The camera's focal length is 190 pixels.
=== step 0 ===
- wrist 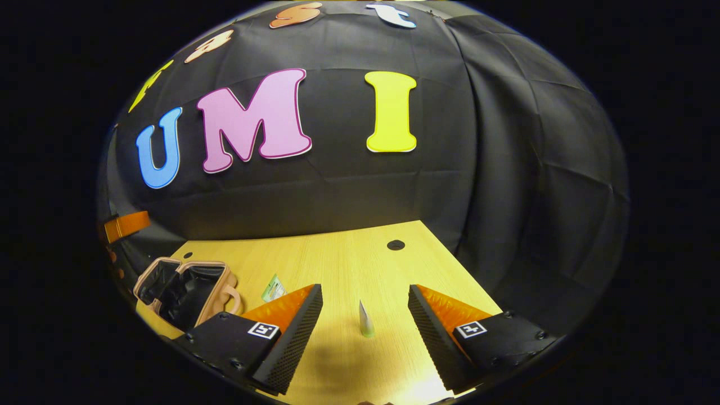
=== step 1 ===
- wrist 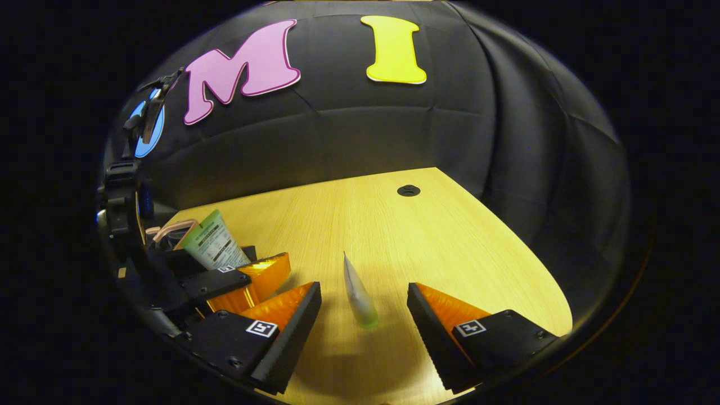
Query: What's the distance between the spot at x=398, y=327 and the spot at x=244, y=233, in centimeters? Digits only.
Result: 37.2
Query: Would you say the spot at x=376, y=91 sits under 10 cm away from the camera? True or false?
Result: False
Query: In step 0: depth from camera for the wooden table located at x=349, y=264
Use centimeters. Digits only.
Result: 47.1
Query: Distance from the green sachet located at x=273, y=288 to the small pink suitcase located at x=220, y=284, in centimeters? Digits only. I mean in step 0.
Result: 24.1
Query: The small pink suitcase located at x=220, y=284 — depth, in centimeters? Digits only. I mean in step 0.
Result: 30.7
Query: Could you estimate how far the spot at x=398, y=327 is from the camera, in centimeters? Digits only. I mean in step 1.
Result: 15.2
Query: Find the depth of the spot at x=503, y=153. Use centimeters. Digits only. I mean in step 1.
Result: 45.9
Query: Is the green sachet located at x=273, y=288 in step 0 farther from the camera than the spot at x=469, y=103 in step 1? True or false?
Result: False
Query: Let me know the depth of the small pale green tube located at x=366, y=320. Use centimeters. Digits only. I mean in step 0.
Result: 22.0
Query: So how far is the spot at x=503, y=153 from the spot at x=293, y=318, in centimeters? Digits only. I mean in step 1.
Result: 71.3
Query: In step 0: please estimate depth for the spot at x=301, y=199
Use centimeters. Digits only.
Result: 54.6
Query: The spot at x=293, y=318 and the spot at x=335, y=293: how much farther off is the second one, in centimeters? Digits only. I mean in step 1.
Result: 12.3
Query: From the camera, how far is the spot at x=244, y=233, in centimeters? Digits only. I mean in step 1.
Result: 35.0
